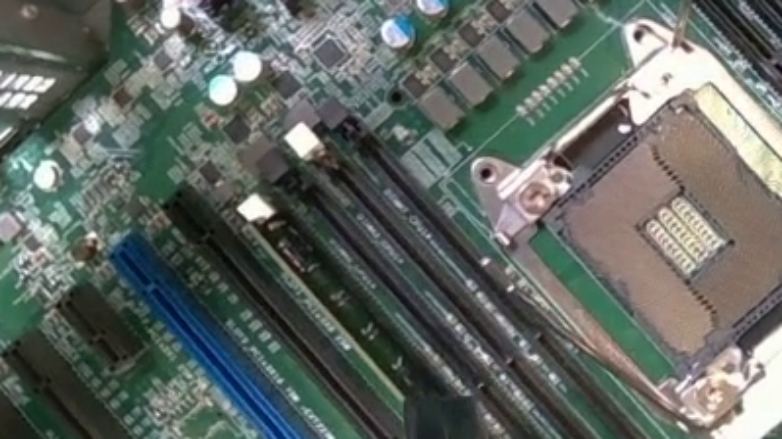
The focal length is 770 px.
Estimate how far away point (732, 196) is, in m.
0.206
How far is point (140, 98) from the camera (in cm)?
22.0
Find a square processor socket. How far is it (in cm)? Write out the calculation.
Location: (684, 232)
Opposite edges: (616, 152), (763, 320)
Apparent size = √((763 - 616)² + (320 - 152)²) = 223 px
Physical size ≈ 5.9 cm
Depth = focal length × physical size / apparent size = 770 × 5.9 / 223 = 20.4 cm
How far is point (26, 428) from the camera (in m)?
0.217
